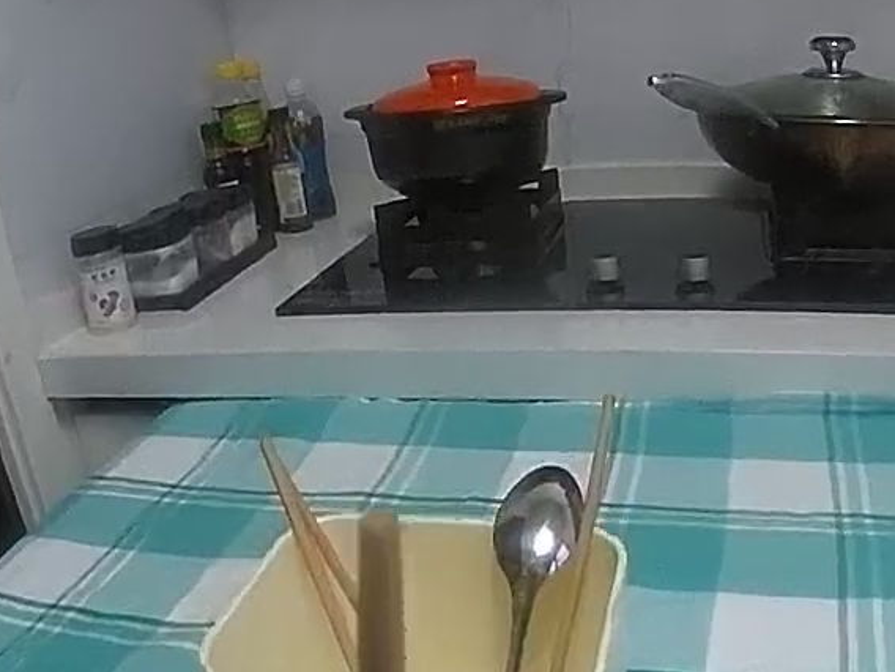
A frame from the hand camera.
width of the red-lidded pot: 20.0 centimetres
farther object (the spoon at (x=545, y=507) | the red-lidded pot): the red-lidded pot
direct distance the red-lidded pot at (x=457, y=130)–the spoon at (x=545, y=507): 64.8 centimetres
